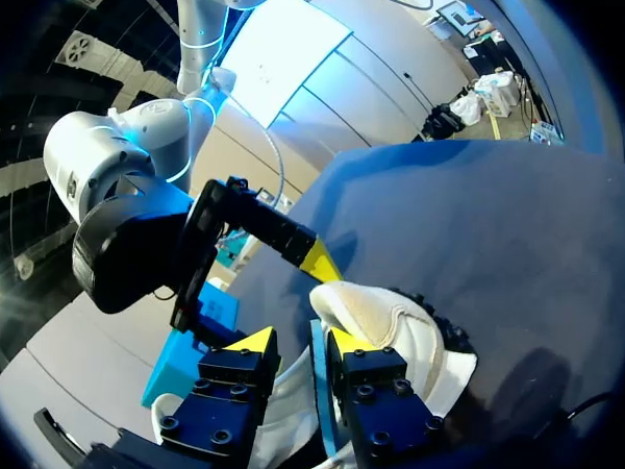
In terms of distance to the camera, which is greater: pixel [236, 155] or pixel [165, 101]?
pixel [236, 155]
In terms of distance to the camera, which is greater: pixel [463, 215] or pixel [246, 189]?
pixel [463, 215]
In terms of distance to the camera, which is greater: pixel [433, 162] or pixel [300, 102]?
pixel [300, 102]
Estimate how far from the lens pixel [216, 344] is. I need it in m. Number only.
0.151
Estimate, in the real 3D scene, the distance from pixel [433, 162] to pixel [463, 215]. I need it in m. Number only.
0.147
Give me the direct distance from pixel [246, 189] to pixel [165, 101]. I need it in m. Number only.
0.226
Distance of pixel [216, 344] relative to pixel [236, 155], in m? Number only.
2.086
